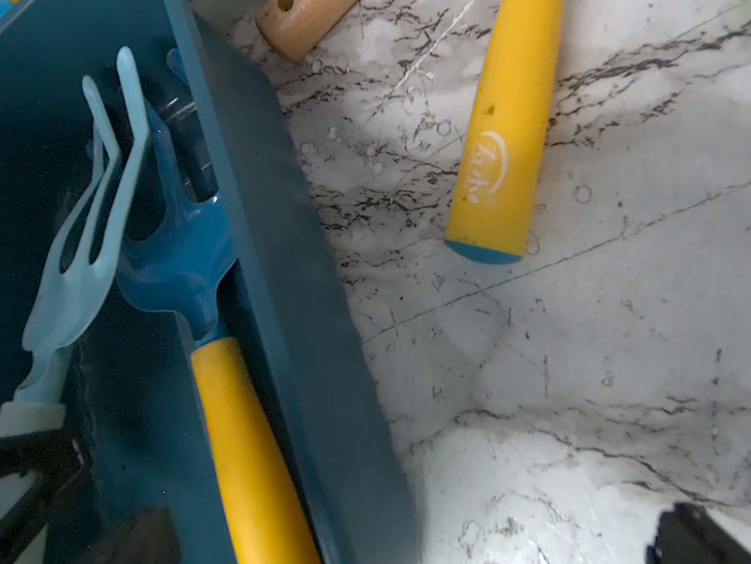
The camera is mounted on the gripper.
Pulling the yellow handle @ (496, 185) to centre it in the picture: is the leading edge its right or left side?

Left.

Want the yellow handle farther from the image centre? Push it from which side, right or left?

Left.

